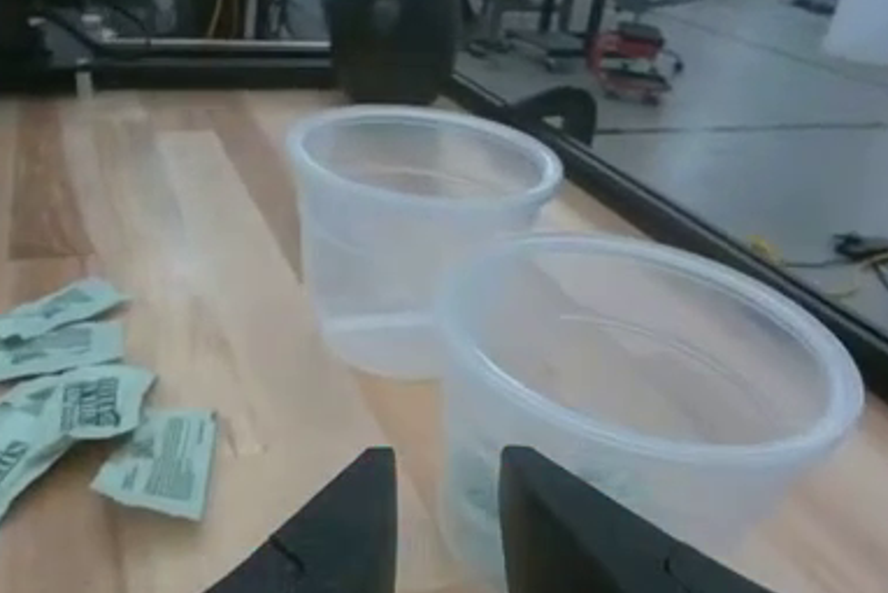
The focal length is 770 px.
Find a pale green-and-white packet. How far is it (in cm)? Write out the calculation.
Pixel: (154, 473)
Opposite edges: (118, 451), (209, 466)
Size in the image = sqrt((209 - 118)**2 + (466 - 451)**2) = 92 px
Physical size ~ 3.2 cm
Depth = focal length * physical size / size in the image = 770 * 3.2 / 92 = 26.8 cm
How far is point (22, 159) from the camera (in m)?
0.479
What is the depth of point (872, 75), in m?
4.622
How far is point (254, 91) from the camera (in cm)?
65.1
